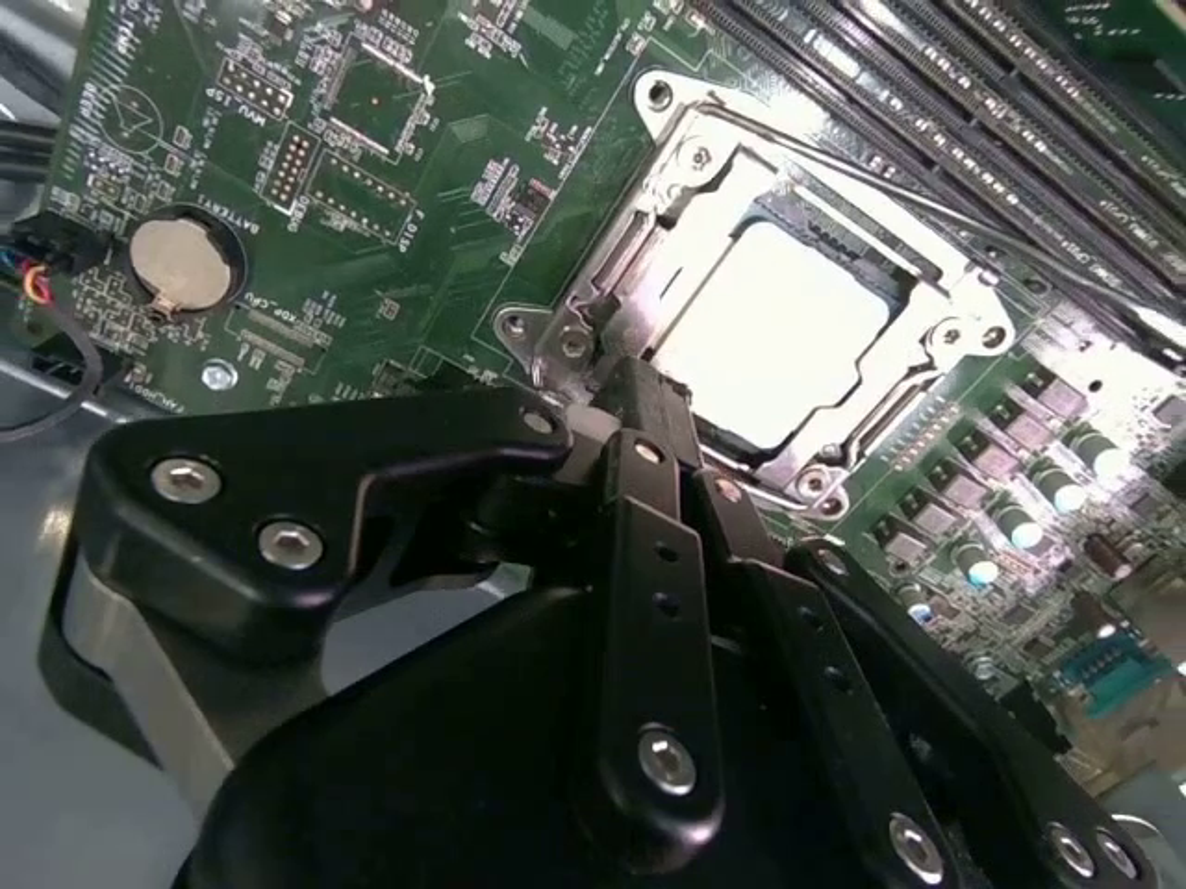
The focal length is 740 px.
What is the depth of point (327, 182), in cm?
15.0
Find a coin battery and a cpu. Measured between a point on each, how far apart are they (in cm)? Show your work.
Coin battery: pixel (178, 260), depth ≈ 15.2 cm
Cpu: pixel (769, 334), depth ≈ 16.1 cm
Gap in the image plane ≈ 12.6 cm
Depth gap = 16.1 - 15.2 = 0.9 cm
Total distance = sqrt(gap in the image plane^2 + depth gap^2) = sqrt(12.6^2 + 0.9^2) = 12.6 cm
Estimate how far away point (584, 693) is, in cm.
7.0
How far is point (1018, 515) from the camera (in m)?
0.192
